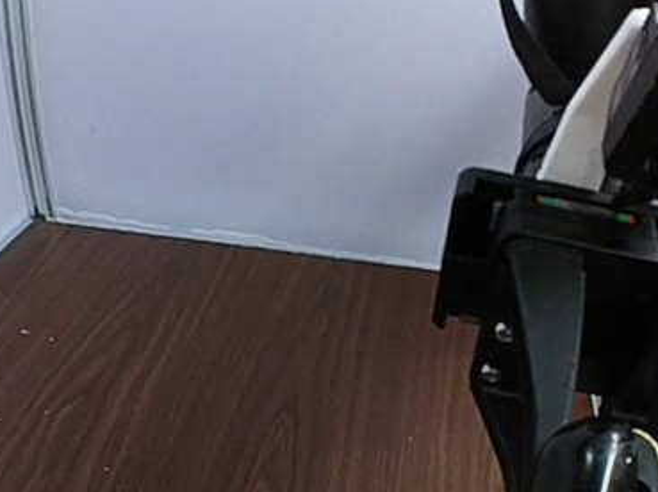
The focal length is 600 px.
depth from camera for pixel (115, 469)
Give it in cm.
43.5 centimeters
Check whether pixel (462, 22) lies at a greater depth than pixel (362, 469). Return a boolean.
true
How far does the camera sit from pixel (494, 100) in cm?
64.1 centimeters
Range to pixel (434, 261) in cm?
75.4 centimeters
